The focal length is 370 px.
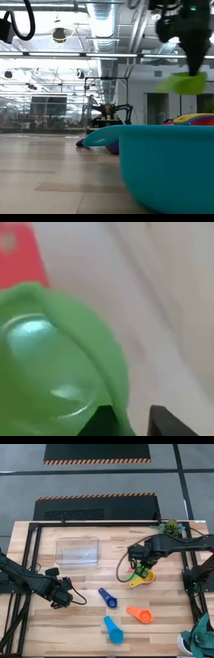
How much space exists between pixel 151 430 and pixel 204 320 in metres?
0.18

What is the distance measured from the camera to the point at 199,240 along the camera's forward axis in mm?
253

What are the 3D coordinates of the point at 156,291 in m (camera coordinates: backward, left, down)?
(-0.252, -0.033, -0.025)

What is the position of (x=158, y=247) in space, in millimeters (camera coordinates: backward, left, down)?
(-248, -34, -53)

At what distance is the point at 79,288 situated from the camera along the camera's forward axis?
0.795ft

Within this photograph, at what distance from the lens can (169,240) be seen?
24.9 centimetres

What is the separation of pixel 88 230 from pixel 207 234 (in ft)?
0.26

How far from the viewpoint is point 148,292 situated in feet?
0.82

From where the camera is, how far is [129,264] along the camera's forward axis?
246 millimetres

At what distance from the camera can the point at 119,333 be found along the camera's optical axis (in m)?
0.25

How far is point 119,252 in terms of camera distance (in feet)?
0.80

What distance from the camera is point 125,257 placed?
245 mm

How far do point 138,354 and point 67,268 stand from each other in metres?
0.07

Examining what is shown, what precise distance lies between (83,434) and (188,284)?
0.19m

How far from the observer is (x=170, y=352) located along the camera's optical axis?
0.26 metres

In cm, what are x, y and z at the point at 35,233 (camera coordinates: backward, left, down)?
(-23.2, 4.4, -5.9)

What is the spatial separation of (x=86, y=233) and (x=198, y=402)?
0.14 metres
